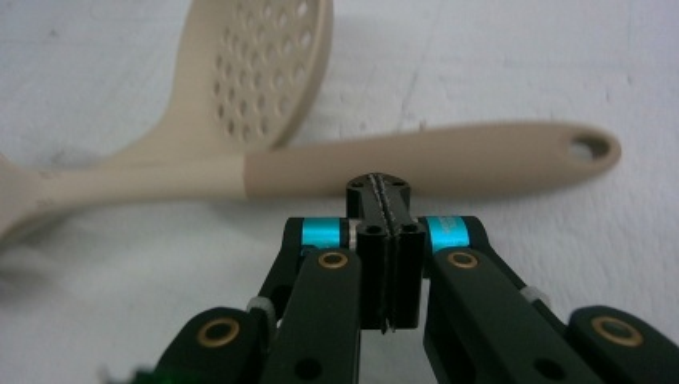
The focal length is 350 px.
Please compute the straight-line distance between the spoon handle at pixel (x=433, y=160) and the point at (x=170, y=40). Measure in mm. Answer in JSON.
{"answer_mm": 195}
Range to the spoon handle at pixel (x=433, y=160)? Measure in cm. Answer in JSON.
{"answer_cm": 9.7}
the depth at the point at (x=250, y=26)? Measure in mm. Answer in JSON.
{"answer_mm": 140}
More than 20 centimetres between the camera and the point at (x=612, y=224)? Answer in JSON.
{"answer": false}
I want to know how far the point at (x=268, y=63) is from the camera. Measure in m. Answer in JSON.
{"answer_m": 0.132}
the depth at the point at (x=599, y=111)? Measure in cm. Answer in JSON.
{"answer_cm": 11.8}
